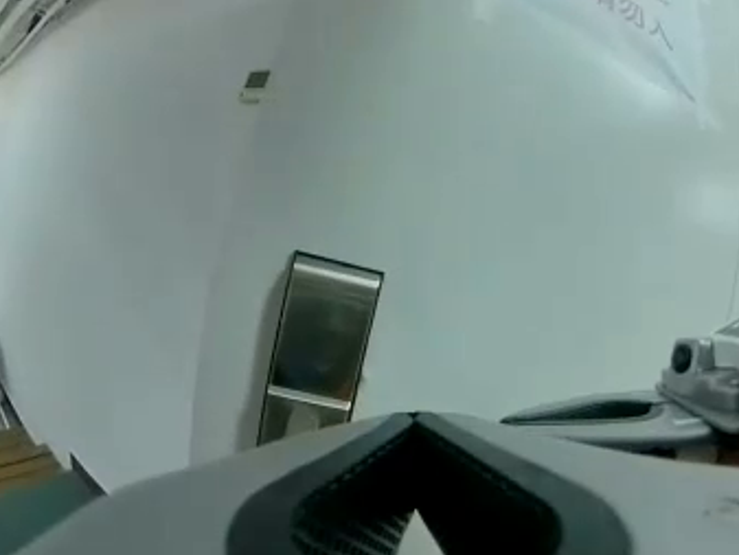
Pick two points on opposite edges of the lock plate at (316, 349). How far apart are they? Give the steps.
Actual size ~ 6.0 cm
Edges: (273, 346), (363, 366)
Apparent size = sqrt((363 - 273)**2 + (366 - 346)**2) = 92 px
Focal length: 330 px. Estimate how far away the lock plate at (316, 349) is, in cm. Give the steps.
Distance from the camera = focal length * actual size / apparent size = 330 * 6.0 / 92 = 21.5 cm
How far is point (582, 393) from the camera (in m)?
0.249
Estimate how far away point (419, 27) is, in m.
0.217
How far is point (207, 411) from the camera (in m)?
0.200
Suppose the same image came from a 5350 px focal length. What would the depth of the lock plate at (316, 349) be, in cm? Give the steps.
Distance from the camera = focal length * actual size / apparent size = 5350 * 6.0 / 92 = 348.9 cm
